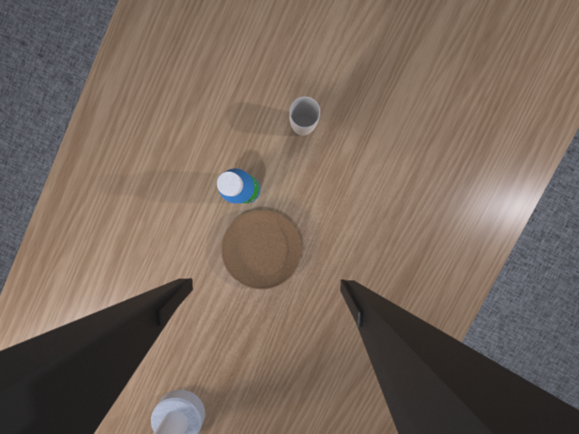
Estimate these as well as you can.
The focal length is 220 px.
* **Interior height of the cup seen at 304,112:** 4.9 centimetres
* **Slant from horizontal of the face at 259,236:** 0°
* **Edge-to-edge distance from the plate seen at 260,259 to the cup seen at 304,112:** 13.3 centimetres
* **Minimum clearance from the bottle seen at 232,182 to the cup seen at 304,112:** 9.8 centimetres
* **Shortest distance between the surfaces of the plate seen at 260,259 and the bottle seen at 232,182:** 1.4 centimetres
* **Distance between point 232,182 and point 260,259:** 16.5 centimetres
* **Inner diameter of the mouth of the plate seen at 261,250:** 13.2 centimetres
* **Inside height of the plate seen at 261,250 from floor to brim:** 1.4 centimetres
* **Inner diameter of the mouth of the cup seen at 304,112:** 4.2 centimetres
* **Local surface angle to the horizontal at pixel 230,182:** 0°
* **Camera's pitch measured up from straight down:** 3°
